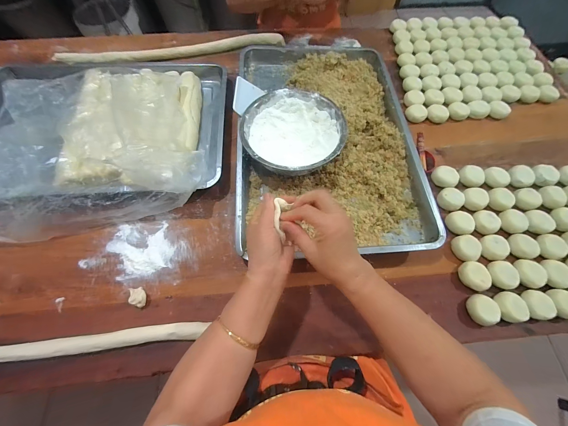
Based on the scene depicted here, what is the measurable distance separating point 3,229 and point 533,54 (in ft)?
4.574

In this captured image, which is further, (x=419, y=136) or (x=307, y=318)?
(x=419, y=136)

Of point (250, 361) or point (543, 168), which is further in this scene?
point (543, 168)

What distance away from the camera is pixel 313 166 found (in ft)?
1.546

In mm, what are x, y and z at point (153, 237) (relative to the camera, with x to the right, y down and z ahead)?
(-271, 52, 505)

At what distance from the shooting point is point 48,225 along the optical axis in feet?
1.595

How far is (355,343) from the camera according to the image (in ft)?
1.368

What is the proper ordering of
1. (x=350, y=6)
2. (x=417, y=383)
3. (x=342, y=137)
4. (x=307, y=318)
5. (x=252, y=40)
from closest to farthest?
1. (x=417, y=383)
2. (x=307, y=318)
3. (x=342, y=137)
4. (x=252, y=40)
5. (x=350, y=6)

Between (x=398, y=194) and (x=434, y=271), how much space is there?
0.170 meters

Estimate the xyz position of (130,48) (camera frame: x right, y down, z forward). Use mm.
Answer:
(-446, -480, 706)

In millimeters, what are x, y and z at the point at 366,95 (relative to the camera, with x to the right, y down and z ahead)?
(213, -304, 627)

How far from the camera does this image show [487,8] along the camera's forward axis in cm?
189.4

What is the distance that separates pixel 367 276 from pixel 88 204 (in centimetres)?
52.6

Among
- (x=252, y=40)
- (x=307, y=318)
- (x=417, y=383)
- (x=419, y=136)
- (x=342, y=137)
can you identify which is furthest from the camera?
(x=252, y=40)

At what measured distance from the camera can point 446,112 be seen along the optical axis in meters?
0.617

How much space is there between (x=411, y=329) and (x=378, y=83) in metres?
0.591

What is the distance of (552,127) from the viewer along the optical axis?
61.6 centimetres

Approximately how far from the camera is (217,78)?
67.3 cm

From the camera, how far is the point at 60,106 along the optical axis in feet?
2.002

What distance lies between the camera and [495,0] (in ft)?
6.028

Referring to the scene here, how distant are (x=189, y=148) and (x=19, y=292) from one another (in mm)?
429

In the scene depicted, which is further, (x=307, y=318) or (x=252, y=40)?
(x=252, y=40)

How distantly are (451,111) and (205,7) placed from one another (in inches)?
63.90
